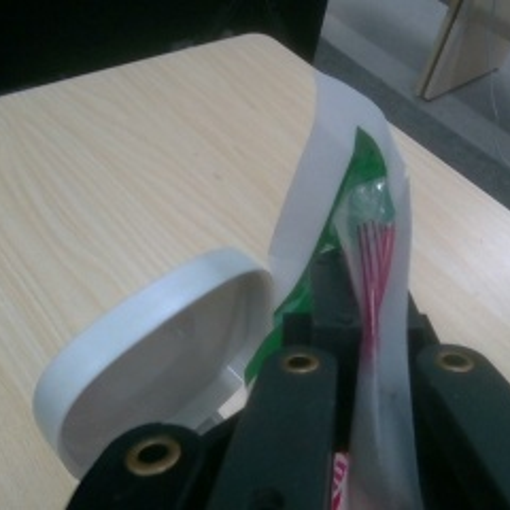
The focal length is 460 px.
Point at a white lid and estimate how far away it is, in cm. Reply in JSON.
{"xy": [151, 366], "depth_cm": 13.0}
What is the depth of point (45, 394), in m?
0.101
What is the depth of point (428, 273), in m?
0.372
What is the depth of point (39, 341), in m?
0.281
